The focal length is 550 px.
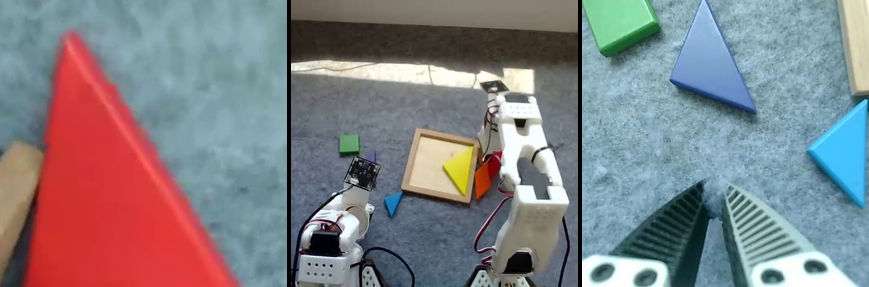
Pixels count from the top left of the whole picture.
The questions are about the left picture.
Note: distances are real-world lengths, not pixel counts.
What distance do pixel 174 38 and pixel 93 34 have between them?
13 mm

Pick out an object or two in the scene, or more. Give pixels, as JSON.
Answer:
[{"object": "red triangle", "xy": [121, 238]}]

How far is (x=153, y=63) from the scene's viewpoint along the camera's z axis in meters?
0.091

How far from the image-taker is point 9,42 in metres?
0.088

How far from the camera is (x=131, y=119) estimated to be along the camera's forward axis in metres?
0.093

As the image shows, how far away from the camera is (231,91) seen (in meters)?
0.094

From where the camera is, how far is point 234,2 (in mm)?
89

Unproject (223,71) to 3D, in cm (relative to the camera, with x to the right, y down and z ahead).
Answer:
(1.2, -1.1, 9.2)

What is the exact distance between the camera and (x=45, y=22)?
0.088m

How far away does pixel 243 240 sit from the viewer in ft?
0.343

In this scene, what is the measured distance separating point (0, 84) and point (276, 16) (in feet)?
0.145

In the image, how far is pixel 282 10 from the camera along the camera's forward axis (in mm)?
90

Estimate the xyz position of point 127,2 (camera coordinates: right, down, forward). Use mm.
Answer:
(-3, -21, 87)

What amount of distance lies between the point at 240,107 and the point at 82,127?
1.02 inches
